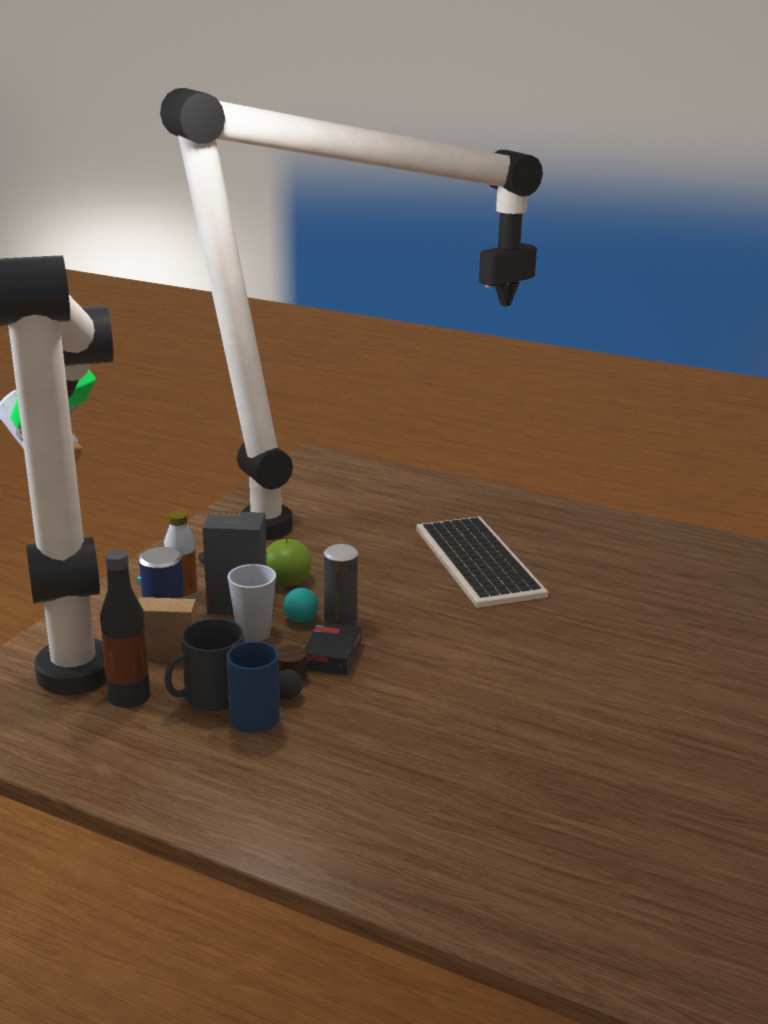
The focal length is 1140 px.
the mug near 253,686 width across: 0.07 m
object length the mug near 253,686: 0.12 m
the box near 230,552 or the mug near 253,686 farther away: The box
